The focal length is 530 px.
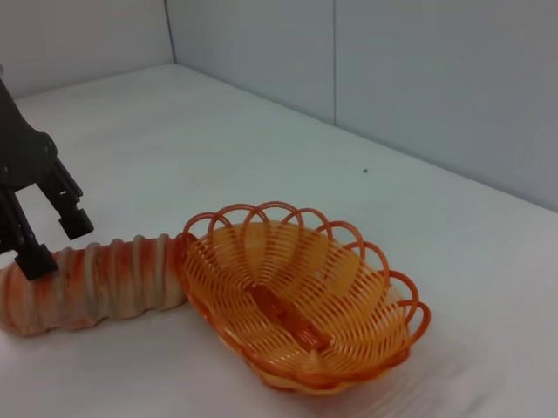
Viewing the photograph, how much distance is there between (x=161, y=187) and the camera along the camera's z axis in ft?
1.804

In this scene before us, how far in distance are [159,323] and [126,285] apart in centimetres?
3.6

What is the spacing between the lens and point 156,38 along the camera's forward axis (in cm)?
94.1

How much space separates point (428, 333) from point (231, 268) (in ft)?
0.480

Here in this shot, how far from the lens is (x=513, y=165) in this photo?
1.599ft

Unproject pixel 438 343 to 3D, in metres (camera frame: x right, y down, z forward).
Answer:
(0.099, 0.086, 0.341)

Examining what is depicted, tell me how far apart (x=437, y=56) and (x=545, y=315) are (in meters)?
0.268

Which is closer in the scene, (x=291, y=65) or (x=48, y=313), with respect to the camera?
(x=48, y=313)

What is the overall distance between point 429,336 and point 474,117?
245 mm

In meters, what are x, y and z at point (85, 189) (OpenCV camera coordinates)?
(-0.208, -0.022, 0.554)

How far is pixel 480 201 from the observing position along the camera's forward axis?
1.619 ft

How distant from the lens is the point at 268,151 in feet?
2.032

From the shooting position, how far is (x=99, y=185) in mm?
560

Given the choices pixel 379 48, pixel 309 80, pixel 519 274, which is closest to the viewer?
pixel 519 274

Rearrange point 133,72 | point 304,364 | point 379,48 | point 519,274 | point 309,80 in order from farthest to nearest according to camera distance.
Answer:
point 133,72 > point 309,80 > point 379,48 > point 519,274 > point 304,364

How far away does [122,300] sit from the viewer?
1.187ft

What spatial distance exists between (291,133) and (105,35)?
1.399 ft

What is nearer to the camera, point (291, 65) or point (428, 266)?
point (428, 266)

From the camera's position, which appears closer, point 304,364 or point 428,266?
point 304,364

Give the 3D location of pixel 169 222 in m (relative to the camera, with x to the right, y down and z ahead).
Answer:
(-0.106, 0.011, 0.487)

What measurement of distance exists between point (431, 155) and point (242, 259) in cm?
26.6

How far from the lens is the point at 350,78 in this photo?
0.621 meters

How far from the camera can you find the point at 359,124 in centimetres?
63.6
